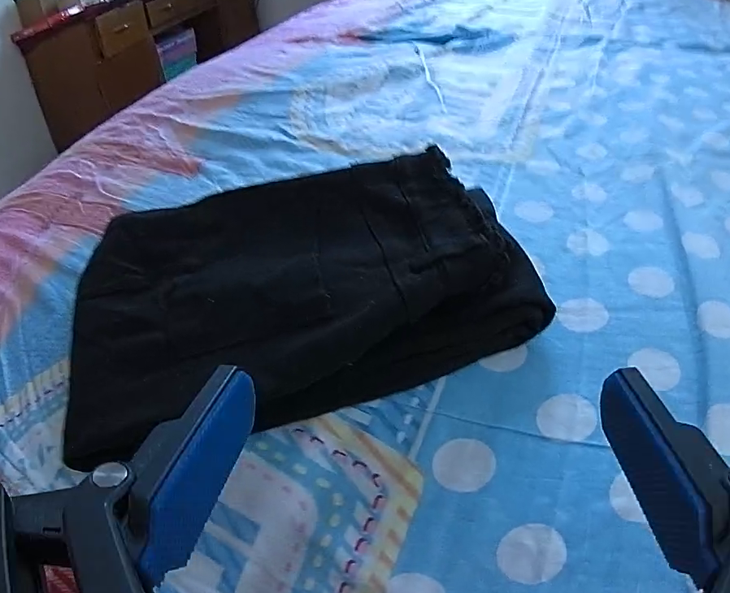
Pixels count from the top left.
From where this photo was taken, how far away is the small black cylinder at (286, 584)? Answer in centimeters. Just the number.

small black cylinder not visible

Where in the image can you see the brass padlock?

not visible

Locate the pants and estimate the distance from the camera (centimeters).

(298, 294), 28.6 centimetres

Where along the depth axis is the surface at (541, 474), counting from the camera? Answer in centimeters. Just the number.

22.5

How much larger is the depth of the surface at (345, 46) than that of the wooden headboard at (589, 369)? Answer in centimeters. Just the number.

not in this picture

